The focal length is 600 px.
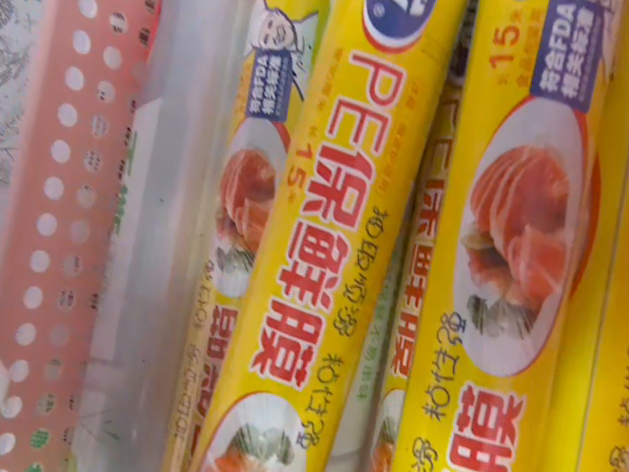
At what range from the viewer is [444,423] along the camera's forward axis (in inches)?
6.23

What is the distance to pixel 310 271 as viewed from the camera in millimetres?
177

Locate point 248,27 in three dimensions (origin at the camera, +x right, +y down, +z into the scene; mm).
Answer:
(-28, -85, 277)

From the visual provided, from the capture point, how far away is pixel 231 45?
0.900 feet

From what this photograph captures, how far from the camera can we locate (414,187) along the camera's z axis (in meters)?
0.185

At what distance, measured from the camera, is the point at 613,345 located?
160 millimetres

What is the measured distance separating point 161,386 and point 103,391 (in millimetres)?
24

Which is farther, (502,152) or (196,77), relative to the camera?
(196,77)

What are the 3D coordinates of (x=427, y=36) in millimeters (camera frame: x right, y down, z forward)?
(34, -54, 179)

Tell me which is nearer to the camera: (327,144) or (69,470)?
(327,144)

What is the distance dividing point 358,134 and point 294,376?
2.70 inches

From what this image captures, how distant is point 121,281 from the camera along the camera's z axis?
27.2cm

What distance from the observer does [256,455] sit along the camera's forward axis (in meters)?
0.177

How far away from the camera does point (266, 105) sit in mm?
250

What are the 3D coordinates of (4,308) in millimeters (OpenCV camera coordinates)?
(-130, 29, 266)

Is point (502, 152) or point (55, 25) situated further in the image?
point (55, 25)

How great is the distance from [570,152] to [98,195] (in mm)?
215

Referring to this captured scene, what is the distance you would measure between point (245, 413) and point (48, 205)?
14.5 centimetres

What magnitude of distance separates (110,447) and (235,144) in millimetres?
134

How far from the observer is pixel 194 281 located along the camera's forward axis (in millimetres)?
276

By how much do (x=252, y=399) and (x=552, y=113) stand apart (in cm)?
11.3
